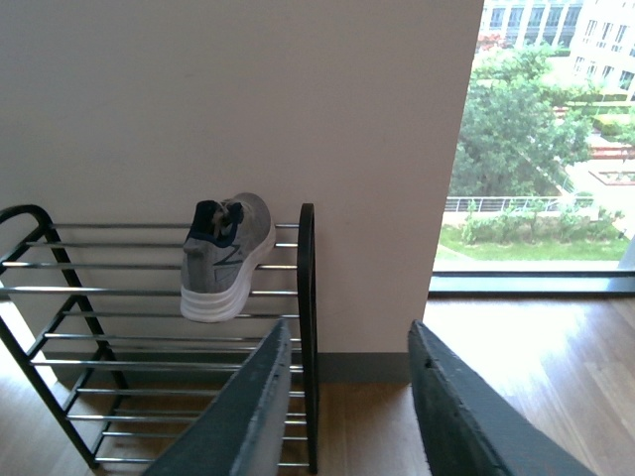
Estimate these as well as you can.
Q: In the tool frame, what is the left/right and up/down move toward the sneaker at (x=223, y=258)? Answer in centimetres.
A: Shift 12.1 cm to the left and 18.1 cm down.
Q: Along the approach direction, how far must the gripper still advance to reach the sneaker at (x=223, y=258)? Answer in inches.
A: Approximately 12.6 in.
